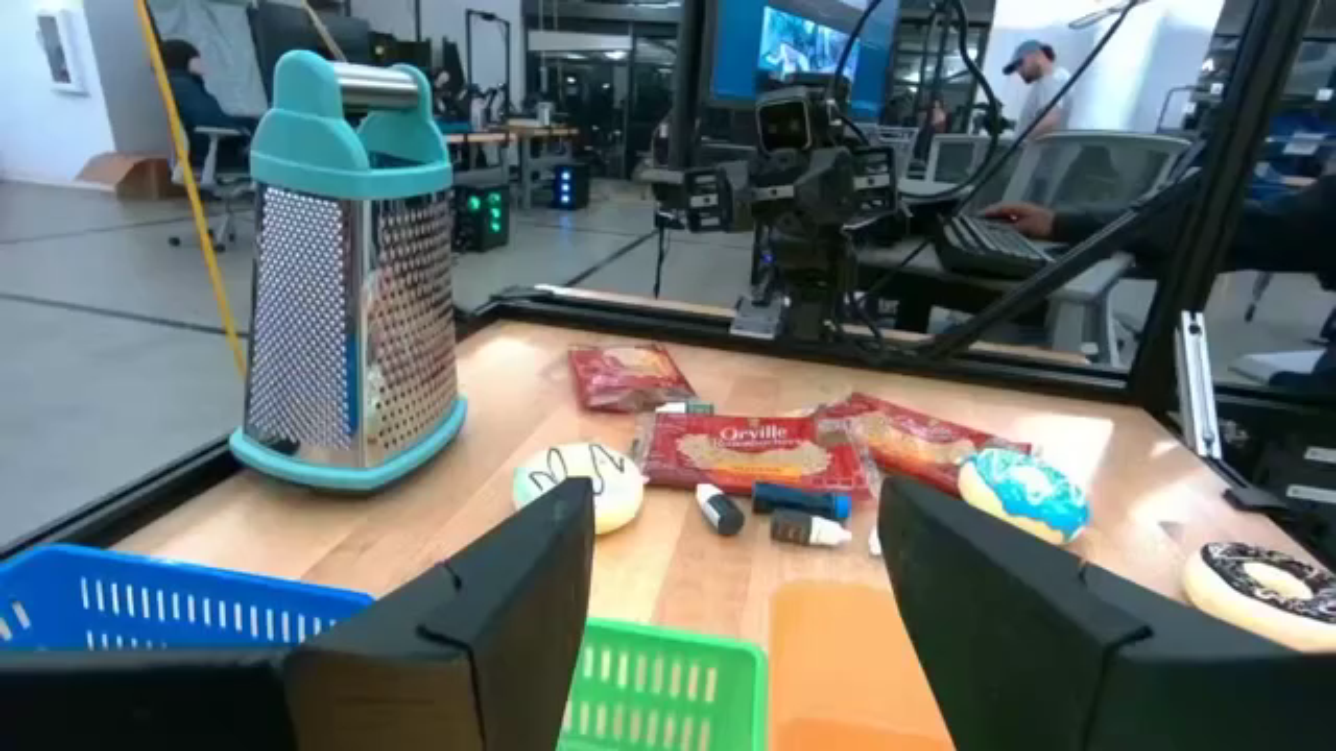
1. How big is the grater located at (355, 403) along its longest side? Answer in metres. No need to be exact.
0.25 metres
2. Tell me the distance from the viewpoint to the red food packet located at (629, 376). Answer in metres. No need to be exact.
0.65 metres
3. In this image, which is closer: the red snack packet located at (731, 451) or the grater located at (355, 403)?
The grater
